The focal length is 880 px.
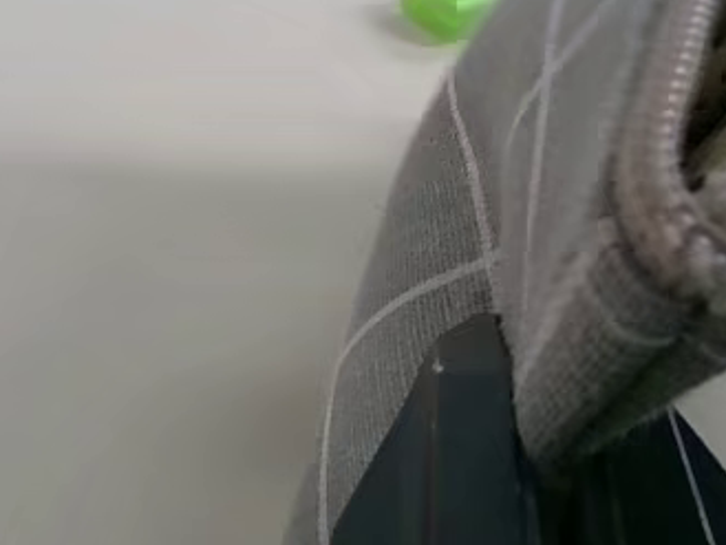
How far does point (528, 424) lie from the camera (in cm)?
6.7

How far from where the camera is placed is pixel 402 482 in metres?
0.064

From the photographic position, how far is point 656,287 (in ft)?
0.188

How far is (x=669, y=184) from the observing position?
2.31 inches

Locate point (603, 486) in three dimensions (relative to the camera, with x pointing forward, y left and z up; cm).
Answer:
(6.3, -1.8, -1.6)

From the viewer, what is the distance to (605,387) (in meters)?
0.062

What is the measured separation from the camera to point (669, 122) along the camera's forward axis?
0.205ft

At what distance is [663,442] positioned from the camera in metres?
0.067

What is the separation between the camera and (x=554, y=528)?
0.067m

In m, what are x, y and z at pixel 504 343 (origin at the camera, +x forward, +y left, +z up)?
(0.078, -0.013, -0.006)

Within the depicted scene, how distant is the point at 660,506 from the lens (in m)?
0.062

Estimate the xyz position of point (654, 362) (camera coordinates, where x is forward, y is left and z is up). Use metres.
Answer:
(0.061, -0.021, -0.007)
